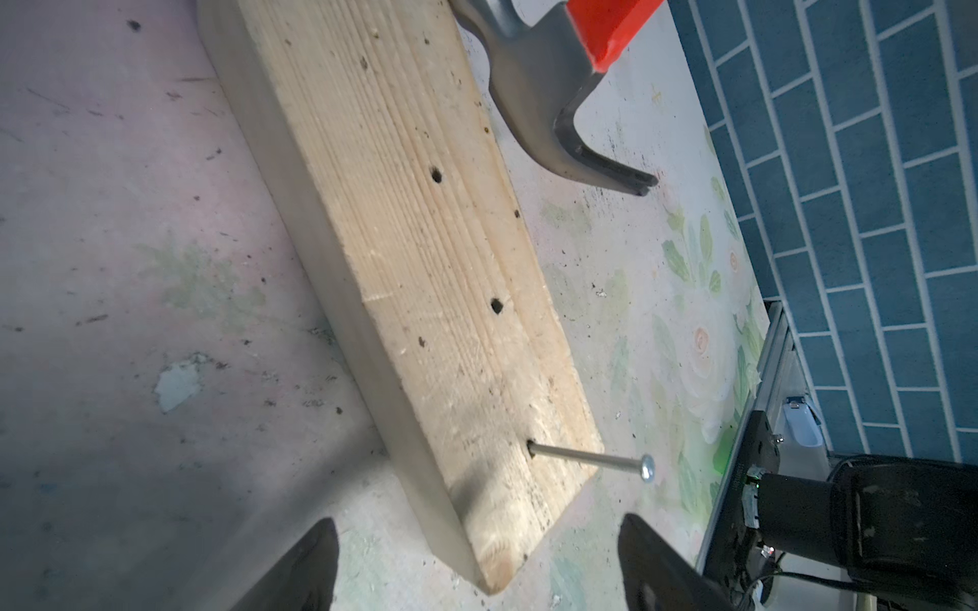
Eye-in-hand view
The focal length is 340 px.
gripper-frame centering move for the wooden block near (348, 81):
left 2in, up 4in
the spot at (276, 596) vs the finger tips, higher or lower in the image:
lower
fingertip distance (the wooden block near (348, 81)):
5in
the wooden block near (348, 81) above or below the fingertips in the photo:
above
